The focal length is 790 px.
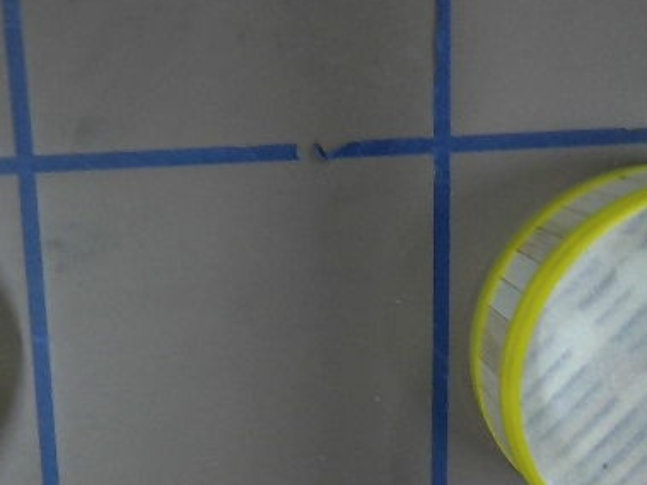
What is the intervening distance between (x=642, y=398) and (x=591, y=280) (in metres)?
0.08

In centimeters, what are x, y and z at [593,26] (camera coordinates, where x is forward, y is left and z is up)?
(45.9, -15.4, 12.4)

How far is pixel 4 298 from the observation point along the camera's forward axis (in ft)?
1.47

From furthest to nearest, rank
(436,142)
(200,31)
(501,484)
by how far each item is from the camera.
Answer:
1. (501,484)
2. (436,142)
3. (200,31)

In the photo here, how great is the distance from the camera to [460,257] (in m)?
0.48

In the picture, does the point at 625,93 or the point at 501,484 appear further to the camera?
the point at 501,484

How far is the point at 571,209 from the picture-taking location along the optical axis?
460 millimetres

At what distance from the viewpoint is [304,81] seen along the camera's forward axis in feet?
1.46

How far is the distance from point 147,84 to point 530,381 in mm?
280

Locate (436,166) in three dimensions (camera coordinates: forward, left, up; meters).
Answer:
(0.465, -0.065, 0.044)

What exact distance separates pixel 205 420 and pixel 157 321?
0.07 meters

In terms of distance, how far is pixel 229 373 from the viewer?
1.556 ft

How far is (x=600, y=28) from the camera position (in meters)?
0.46

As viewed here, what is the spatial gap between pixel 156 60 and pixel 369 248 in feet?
0.54

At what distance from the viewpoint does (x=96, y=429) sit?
0.47 meters

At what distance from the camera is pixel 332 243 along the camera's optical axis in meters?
0.47

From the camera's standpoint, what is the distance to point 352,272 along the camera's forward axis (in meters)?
0.47

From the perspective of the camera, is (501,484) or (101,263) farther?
(501,484)

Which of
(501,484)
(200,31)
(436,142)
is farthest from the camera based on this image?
(501,484)

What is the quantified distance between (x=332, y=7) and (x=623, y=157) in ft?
0.64

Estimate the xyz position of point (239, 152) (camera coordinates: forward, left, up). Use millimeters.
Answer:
(448, 48, 51)

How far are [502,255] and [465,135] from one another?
0.07 meters
